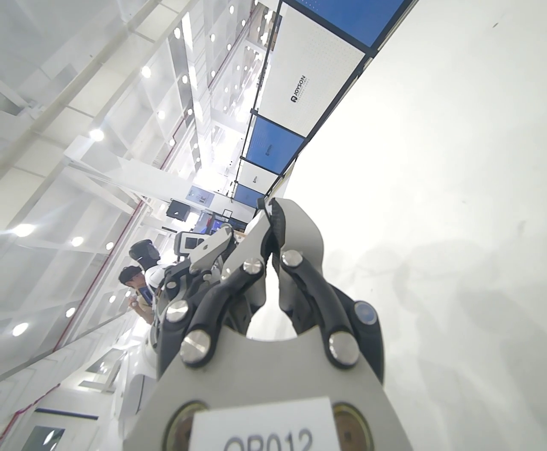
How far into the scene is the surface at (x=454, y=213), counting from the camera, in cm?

13

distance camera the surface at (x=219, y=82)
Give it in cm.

765

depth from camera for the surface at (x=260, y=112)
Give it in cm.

282

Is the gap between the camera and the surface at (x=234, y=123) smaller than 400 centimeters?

no

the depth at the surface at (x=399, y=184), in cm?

19

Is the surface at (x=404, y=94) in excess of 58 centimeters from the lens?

no

